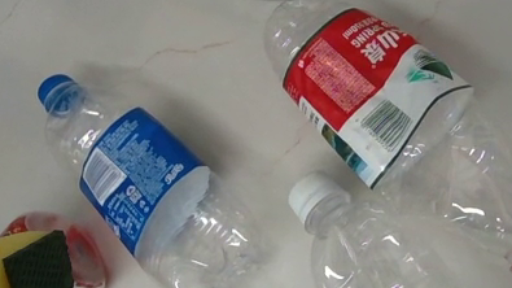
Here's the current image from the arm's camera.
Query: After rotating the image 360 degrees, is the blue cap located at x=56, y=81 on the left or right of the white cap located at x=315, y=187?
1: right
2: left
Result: 2
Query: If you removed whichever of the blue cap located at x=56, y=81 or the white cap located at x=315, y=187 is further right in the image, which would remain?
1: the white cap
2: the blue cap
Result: 2
